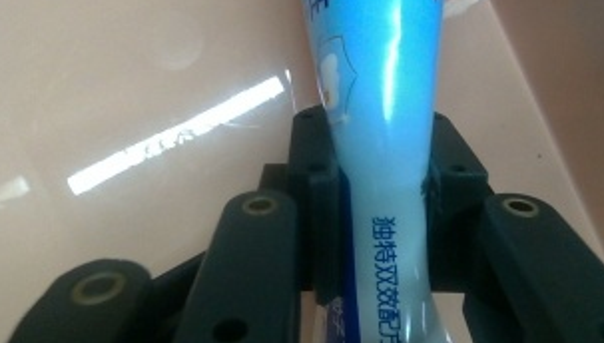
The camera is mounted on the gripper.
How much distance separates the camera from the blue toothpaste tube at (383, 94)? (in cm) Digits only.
8.6
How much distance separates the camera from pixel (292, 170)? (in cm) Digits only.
8.5
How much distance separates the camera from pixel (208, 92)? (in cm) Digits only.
14.5
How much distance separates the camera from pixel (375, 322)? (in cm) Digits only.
8.4
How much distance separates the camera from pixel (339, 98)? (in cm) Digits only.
9.1
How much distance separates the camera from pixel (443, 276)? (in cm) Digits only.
8.9
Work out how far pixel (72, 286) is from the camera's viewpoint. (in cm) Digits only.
6.4
